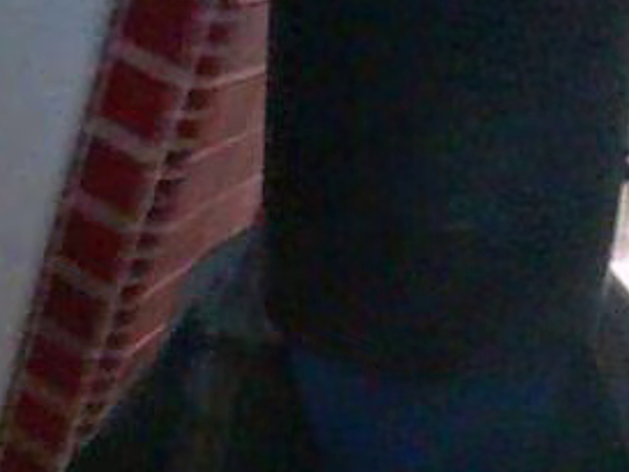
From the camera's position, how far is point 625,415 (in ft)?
0.203

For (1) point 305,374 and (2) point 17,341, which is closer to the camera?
(1) point 305,374

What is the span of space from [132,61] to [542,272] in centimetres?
46.5

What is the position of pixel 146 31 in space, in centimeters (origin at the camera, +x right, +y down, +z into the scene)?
(-8.8, -10.8, 49.1)

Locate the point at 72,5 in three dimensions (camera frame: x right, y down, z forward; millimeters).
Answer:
(-135, -129, 520)

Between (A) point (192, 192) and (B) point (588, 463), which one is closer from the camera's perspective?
(B) point (588, 463)

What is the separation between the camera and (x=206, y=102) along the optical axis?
1.639ft

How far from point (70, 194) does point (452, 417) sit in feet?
1.682

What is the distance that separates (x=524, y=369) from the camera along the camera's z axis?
64mm

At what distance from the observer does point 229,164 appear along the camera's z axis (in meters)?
0.553

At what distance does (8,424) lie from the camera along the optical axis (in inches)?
25.44

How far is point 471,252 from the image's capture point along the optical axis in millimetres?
60

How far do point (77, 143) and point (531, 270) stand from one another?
50.6 centimetres

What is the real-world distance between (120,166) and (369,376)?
0.478 meters

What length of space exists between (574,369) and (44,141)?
53.0 centimetres

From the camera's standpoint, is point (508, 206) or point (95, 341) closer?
point (508, 206)

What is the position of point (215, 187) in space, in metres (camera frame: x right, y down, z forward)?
(-0.059, -0.029, 0.555)

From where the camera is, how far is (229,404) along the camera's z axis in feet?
0.207

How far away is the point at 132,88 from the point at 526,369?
0.466 m

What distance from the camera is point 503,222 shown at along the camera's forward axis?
0.059m

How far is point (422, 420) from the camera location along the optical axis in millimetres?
65
